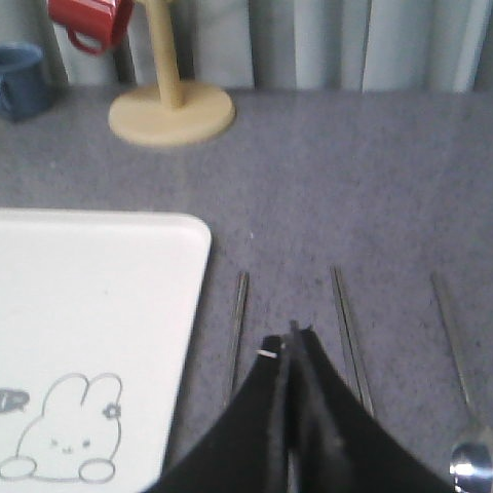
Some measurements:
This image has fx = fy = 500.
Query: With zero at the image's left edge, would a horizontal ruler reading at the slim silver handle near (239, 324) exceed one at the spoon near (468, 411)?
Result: no
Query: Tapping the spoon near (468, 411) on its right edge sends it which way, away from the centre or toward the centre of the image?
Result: toward the centre
